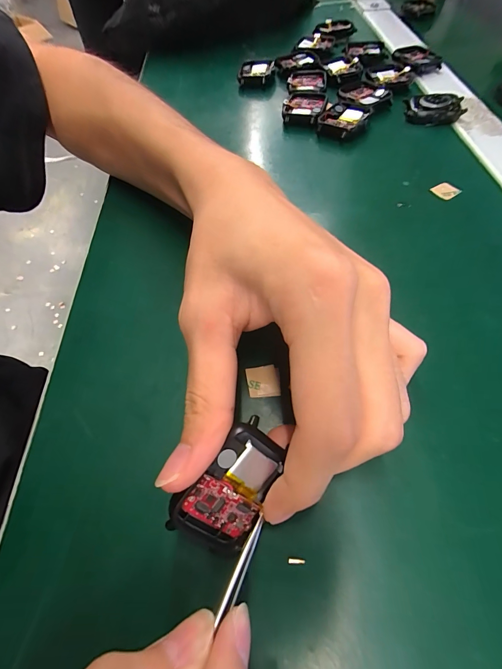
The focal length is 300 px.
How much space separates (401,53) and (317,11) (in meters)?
0.205

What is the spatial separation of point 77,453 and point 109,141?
0.198m

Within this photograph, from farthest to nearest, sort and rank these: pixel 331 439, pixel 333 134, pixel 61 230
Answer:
pixel 61 230 > pixel 333 134 > pixel 331 439

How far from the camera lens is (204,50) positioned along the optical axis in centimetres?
37.1

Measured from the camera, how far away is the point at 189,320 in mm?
119

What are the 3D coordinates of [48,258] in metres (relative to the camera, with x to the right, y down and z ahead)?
(-0.857, -0.321, 1.305)

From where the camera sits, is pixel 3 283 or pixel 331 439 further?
pixel 3 283

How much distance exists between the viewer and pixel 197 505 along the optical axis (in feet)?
0.363

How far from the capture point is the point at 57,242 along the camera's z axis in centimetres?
138.1

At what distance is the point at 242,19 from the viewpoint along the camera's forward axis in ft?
1.208

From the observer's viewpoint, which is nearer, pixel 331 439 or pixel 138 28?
pixel 331 439

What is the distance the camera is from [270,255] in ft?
0.346

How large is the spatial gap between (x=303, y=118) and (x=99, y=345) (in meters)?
0.261

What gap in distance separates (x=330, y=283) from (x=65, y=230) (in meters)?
1.608

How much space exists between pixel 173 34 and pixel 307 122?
0.243 meters

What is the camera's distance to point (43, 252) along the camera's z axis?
52.63 inches

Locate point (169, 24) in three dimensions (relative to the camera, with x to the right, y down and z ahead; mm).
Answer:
(-96, -368, 364)

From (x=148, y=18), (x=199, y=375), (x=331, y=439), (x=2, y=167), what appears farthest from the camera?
(x=148, y=18)

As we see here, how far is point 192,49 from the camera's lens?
0.376m

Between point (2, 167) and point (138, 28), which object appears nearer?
point (2, 167)

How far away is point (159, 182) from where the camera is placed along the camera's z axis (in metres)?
0.186

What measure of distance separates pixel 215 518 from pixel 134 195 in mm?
241

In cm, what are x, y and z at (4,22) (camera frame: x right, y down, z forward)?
(-17.4, -21.9, 21.7)
